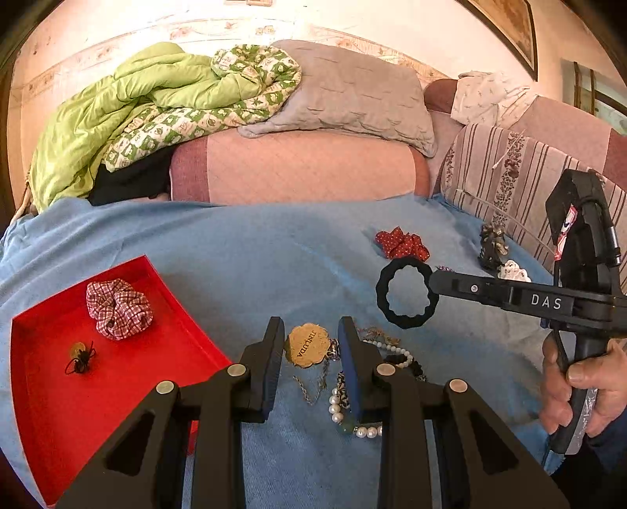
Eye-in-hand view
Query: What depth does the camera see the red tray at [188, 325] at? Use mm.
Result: about 215 mm
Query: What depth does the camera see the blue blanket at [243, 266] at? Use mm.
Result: about 337 mm
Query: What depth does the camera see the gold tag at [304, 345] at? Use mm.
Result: about 115 mm
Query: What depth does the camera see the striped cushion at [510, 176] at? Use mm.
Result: about 494 mm
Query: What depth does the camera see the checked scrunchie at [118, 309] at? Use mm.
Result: about 188 mm
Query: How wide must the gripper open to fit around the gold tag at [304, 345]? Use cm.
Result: about 2 cm
